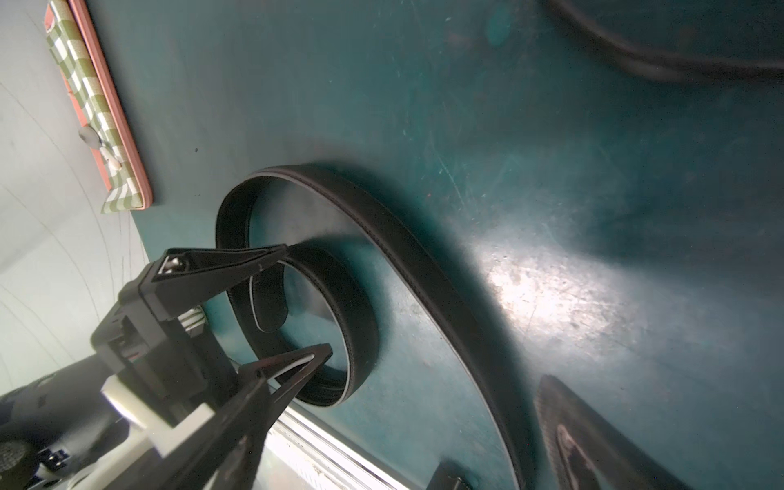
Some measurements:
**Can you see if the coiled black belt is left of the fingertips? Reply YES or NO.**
YES

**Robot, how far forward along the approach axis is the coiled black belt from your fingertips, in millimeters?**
167

